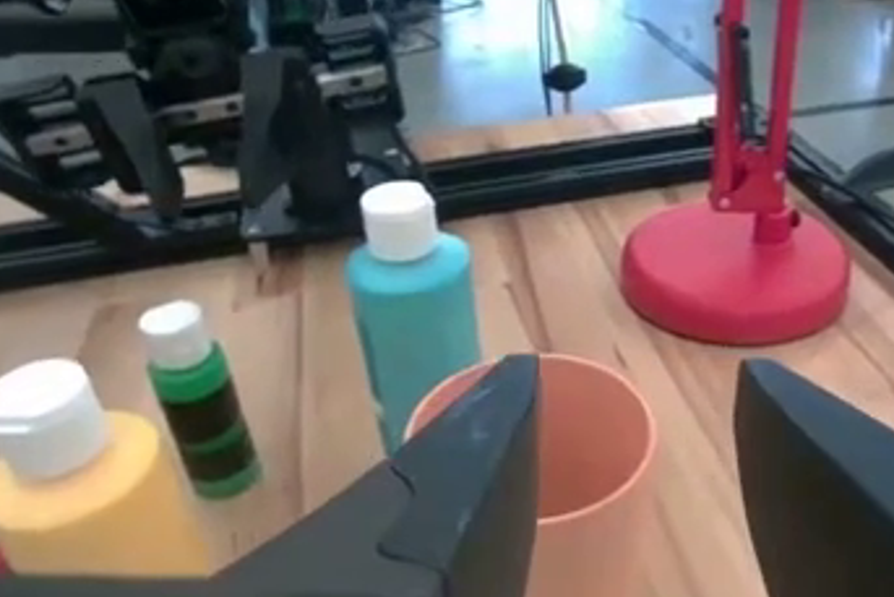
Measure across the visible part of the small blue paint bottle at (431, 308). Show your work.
True size ~ 4.6 cm
Endpoints: (358, 323), (473, 300)
Apparent size = sqrt((473 - 358)**2 + (323 - 300)**2) = 117 px
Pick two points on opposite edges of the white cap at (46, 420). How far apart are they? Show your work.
True size ~ 3.2 cm
Endpoints: (21, 369), (71, 469)
Apparent size = sqrt((71 - 21)**2 + (469 - 369)**2) = 112 px
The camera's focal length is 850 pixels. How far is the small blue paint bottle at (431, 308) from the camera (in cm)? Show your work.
Depth = focal length * true size / apparent size = 850 * 4.6 / 117 = 33.4 cm
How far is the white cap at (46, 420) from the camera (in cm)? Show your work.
Depth = focal length * true size / apparent size = 850 * 3.2 / 112 = 24.3 cm
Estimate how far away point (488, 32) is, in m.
3.900
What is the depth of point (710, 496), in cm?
40.7
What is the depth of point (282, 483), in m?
0.425
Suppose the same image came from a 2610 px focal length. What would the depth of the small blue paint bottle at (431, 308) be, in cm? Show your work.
Depth = focal length * true size / apparent size = 2610 * 4.6 / 117 = 102.6 cm
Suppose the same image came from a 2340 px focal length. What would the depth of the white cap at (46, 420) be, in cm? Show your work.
Depth = focal length * true size / apparent size = 2340 * 3.2 / 112 = 66.9 cm
